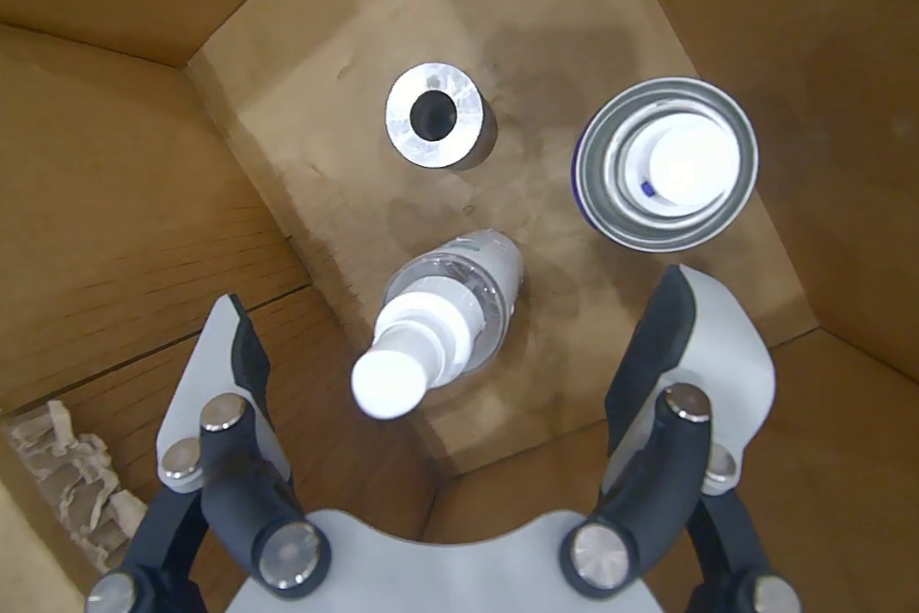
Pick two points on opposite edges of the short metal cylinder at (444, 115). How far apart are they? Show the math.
Physical size ~ 3.9 cm
Edges: (394, 147), (480, 93)
Size in pixels = sqrt((480 - 394)**2 + (147 - 93)**2) = 102 px
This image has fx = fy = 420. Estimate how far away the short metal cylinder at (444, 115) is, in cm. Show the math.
Distance = focal length * physical size / size in pixels = 420 * 3.9 / 102 = 16.1 cm
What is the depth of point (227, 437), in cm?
7.7
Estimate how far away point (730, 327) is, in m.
0.083
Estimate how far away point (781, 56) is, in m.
0.114
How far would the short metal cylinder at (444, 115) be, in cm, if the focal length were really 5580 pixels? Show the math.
Distance = focal length * physical size / size in pixels = 5580 * 3.9 / 102 = 213.4 cm
